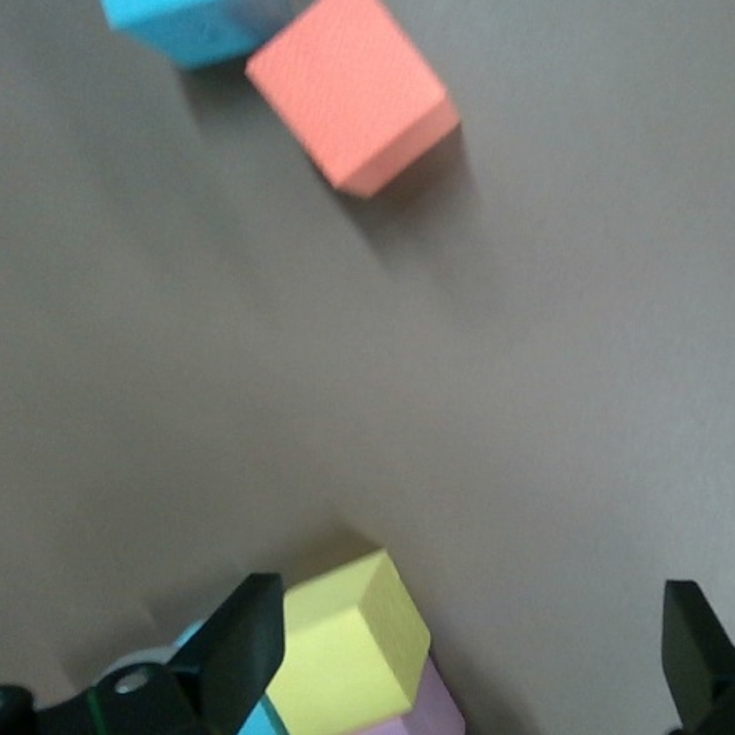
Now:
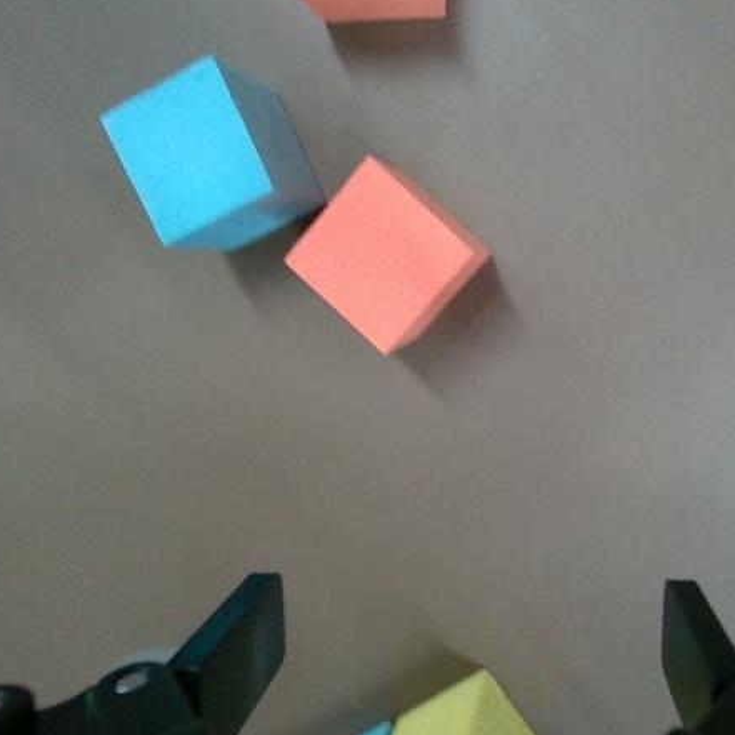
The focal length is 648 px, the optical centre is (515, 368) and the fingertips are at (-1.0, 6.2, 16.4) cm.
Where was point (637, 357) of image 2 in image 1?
[590, 253]
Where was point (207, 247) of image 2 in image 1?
[159, 52]
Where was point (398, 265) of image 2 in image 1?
[366, 88]
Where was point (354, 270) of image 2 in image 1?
[318, 87]
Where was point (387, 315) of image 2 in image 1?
[347, 139]
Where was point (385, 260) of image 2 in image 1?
[353, 82]
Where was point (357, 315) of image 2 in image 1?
[315, 132]
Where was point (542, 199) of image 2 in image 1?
[520, 71]
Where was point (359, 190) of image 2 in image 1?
[336, 3]
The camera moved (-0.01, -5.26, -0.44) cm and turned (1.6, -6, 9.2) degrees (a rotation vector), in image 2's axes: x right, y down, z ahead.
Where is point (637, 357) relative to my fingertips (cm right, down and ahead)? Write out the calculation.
Match in image 1: (590, 253)
Lens distortion: small
Without the rotation = (590, 253) rotated by (-1.6, 6, -9.2) degrees = (641, 254)
Shift in y = 254 − 357 = -103 px
Pixels from centre = 254 − 368 = -114 px
Depth = (focal length × move down − pixels from centre × move ahead) ÷ shift = (648 × (-5.26) − (-114) × (-0.44)) ÷ (-103) = (-3408.48 − 50.16) ÷ (-103) = -3458.64 ÷ (-103) = 33.6 cm
Right of the camera = (x − centre x) × depth ÷ focal length = (637 − 515) × 33.6 ÷ 648 = 6.3 cm
Down from the camera = (y − centre y) × depth ÷ focal length = (357 − 368) × 33.6 ÷ 648 = -0.6 cm
Offset = (right, down, depth) − fingertips = (6.3, -0.6, 33.6) − (-1.0, 6.2, 16.4) = (7.3, -6.8, 17.2) cm
Between the fingers? no
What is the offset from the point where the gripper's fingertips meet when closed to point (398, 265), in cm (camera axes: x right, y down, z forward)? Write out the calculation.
Match in image 1: (366, 88)
Lens distortion: small
Without the rotation = (366, 88) rotated by (-1.6, 6, -9.2) degrees = (397, 136)
Shift in y = 136 − 265 = -129 px
Pixels from centre = 136 − 368 = -232 px
Depth = (focal length × move down − pixels from centre × move ahead) ÷ shift = (648 × (-5.26) − (-232) × (-0.44)) ÷ (-129) = (-3408.48 − 102.08) ÷ (-129) = -3510.56 ÷ (-129) = 27.2 cm
Right of the camera = (x − centre x) × depth ÷ focal length = (398 − 515) × 27.2 ÷ 648 = -4.9 cm
Down from the camera = (y − centre y) × depth ÷ focal length = (265 − 368) × 27.2 ÷ 648 = -4.3 cm
Offset = (right, down, depth) − fingertips = (-4.9, -4.3, 27.2) − (-1.0, 6.2, 16.4) = (-3.9, -10.5, 10.8) cm
Between the fingers? no
